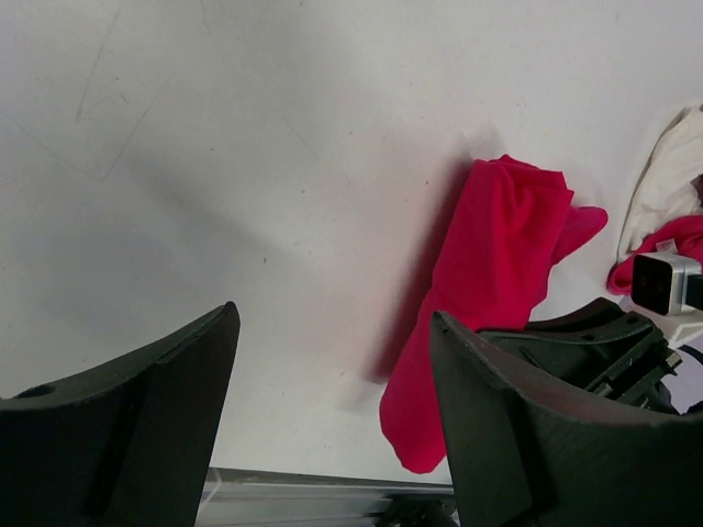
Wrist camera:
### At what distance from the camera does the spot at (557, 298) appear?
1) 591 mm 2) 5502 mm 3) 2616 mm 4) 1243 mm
1) 591 mm

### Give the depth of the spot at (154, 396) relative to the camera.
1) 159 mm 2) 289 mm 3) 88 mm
3) 88 mm

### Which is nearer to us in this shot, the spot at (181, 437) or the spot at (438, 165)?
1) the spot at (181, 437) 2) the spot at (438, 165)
1) the spot at (181, 437)

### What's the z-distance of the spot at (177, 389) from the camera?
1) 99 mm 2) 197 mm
1) 99 mm

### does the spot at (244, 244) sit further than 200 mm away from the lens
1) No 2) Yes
2) Yes

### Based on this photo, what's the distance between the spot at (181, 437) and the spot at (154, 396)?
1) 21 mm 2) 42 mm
1) 21 mm

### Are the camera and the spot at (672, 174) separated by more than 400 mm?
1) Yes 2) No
1) Yes

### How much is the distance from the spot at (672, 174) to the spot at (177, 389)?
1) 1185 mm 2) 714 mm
2) 714 mm

